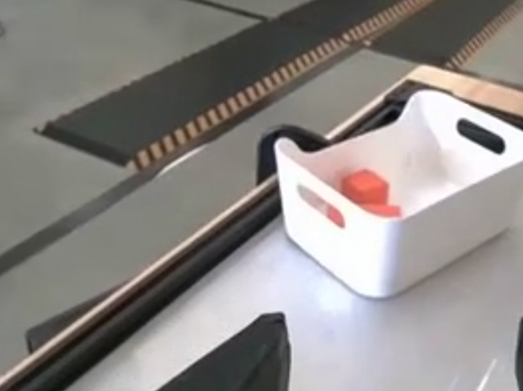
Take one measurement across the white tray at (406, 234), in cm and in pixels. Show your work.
True size ≈ 22.2 cm
Opposite edges: (288, 234), (521, 130)
Size in the image = √((521 - 288)² + (234 - 130)²) = 255 px
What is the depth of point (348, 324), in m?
0.48
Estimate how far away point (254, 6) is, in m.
3.58
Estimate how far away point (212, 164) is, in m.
2.27
